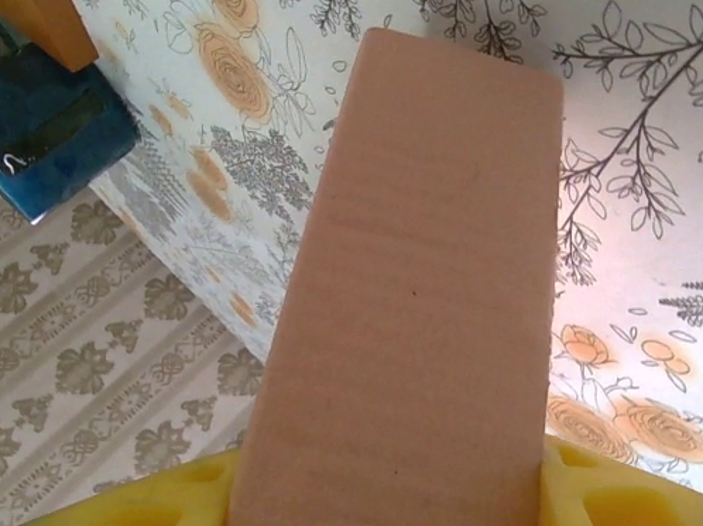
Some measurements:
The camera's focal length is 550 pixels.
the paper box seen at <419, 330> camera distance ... 82 mm
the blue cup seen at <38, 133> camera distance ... 300 mm
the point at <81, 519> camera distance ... 68 mm
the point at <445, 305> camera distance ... 84 mm
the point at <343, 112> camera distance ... 96 mm
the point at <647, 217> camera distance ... 121 mm
